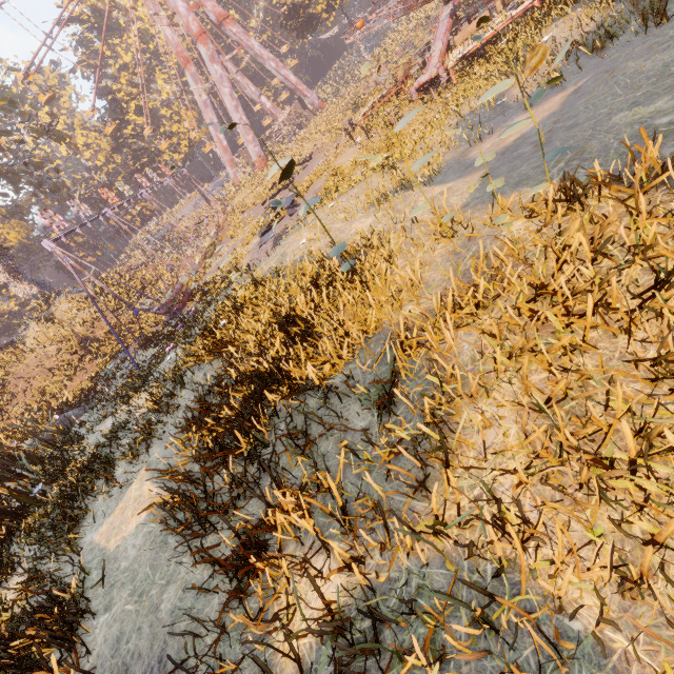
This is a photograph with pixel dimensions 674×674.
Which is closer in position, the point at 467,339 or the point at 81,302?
the point at 467,339

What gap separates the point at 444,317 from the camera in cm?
375

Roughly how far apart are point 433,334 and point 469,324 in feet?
1.30

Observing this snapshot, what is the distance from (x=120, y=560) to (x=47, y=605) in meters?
0.89

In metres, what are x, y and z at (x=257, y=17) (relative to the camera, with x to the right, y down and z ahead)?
(-14.66, -58.92, 62.12)

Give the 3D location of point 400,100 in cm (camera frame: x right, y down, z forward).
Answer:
(337, -1250, 1781)

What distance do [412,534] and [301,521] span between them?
967 mm

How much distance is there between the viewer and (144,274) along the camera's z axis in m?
31.2

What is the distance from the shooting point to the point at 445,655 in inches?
76.4

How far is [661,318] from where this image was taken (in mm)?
2268

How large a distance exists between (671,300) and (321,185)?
16.4m

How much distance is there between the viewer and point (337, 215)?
363 inches

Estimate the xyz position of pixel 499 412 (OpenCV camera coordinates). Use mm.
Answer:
(1282, 594, 2656)

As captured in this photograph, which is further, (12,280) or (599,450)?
(12,280)

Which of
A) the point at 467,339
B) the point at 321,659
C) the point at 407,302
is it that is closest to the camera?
the point at 321,659

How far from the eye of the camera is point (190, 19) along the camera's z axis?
39500 mm

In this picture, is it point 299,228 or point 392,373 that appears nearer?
point 392,373

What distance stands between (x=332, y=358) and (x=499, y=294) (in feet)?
7.17

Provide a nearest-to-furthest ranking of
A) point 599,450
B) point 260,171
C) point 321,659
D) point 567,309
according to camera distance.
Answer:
point 599,450 < point 321,659 < point 567,309 < point 260,171

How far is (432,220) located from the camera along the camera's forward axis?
5.72 meters

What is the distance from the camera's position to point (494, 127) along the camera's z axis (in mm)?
7914

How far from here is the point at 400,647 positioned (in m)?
2.14

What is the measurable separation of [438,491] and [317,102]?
58594 millimetres
